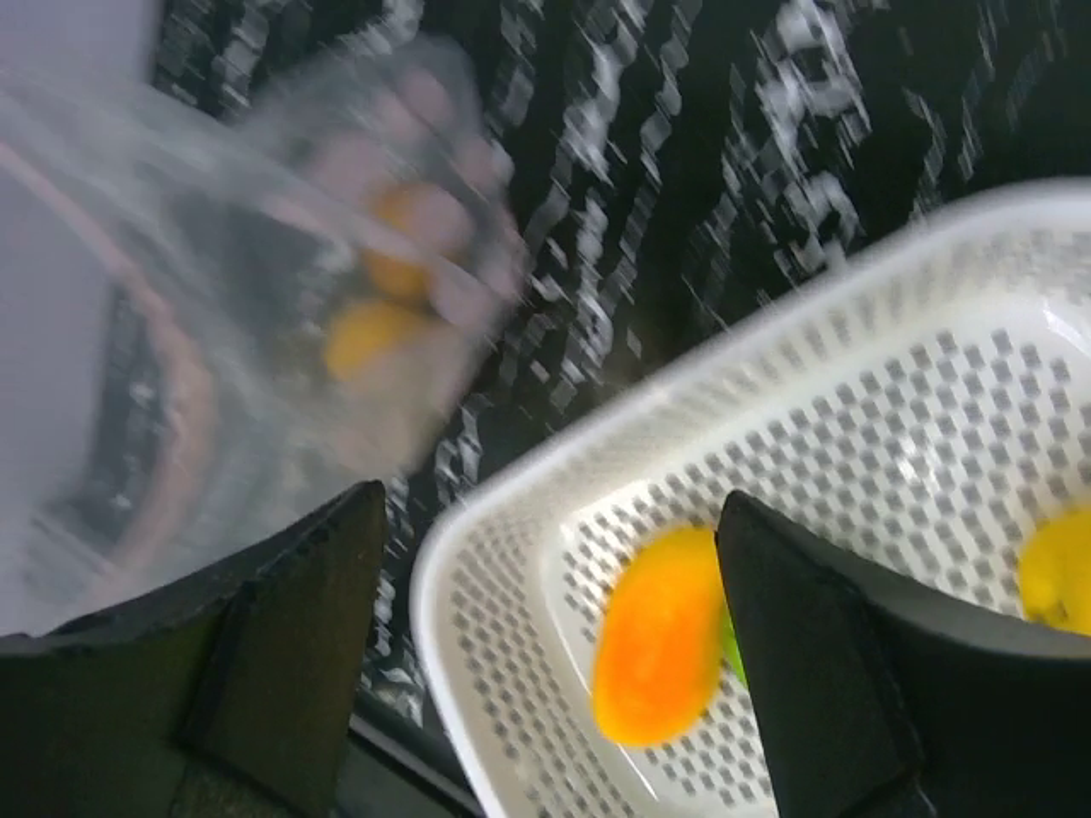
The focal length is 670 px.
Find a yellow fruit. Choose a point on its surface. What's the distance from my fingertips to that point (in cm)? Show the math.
Where the fingertips would meet: pixel (544, 503), depth ≈ 14.9 cm
Yellow fruit: pixel (660, 651), depth ≈ 31.0 cm
Ahead = object depth − fingertip depth = 31.0 − 14.9 = 16.1 cm
Right of the fingertips ≈ 5.2 cm
Down from the fingertips ≈ 9.0 cm
Straight-line distance = √(ahead² + right² + down²) = √(16.1² + 5.2² + 9.0²) = 19.2 cm
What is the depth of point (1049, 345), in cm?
27.8
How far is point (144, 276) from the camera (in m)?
0.54
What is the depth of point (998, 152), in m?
0.28
